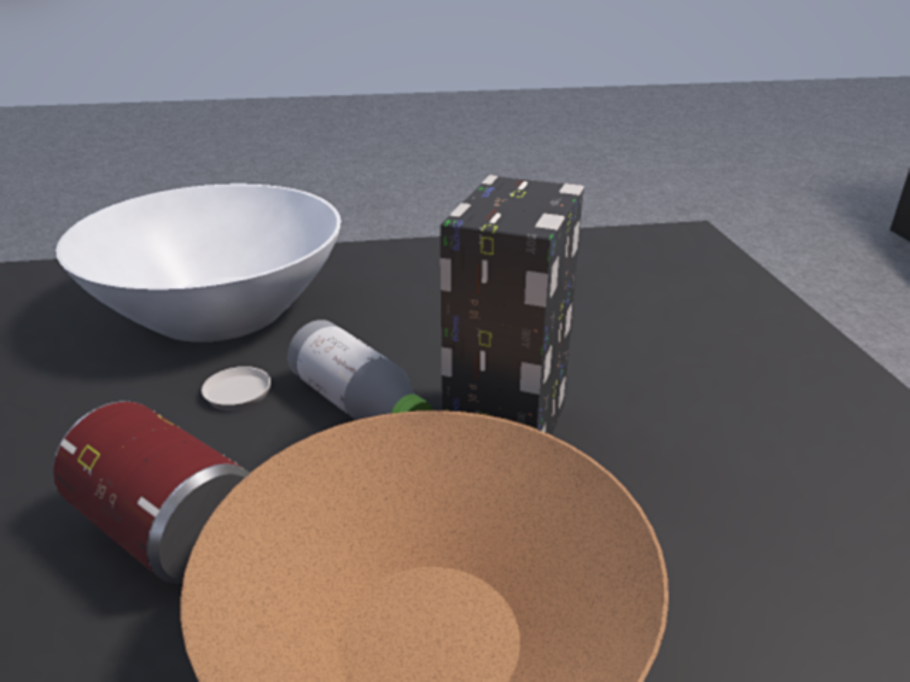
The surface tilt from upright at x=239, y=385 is 90 degrees.
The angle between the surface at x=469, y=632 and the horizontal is 0 degrees.
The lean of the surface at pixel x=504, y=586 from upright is 49 degrees.
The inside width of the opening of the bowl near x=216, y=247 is 24.4 cm.
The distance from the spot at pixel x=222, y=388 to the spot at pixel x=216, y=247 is 23.6 cm.
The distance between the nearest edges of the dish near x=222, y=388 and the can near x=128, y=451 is 7.3 cm.
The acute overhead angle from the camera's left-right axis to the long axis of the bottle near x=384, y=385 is 48 degrees.
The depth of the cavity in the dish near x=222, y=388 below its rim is 0.6 cm.
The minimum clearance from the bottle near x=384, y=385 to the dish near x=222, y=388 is 1.9 cm.
